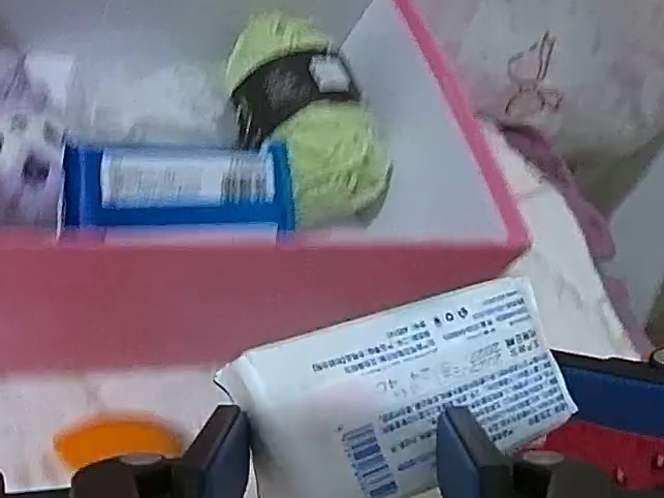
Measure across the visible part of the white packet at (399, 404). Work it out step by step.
Actual span ≈ 3.8 cm
Opposite edges: (372, 316), (426, 491)
Span in pixels = √((426 - 372)² + (491 - 316)²) = 183 px
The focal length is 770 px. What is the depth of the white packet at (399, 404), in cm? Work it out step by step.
Distance from the camera = focal length · actual span / span in pixels = 770 · 3.8 / 183 = 16.0 cm
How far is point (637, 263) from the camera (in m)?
1.02
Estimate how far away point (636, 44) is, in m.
0.57
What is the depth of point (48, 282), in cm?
25.2
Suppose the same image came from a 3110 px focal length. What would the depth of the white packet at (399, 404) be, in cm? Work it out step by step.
Distance from the camera = focal length · actual span / span in pixels = 3110 · 3.8 / 183 = 64.6 cm
